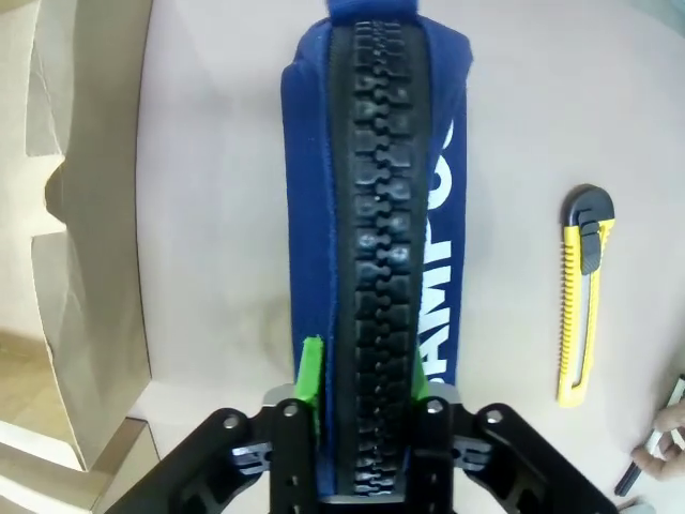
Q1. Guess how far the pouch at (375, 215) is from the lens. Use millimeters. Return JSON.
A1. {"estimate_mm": 99}

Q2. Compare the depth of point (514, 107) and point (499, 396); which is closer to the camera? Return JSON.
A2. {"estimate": "point (514, 107)"}

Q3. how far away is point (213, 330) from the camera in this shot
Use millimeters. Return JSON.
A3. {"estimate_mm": 199}

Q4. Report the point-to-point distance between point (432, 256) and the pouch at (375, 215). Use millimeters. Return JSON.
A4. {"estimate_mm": 83}

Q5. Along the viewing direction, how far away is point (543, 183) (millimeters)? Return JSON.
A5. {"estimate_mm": 183}

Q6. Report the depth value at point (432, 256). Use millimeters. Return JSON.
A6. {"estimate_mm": 175}

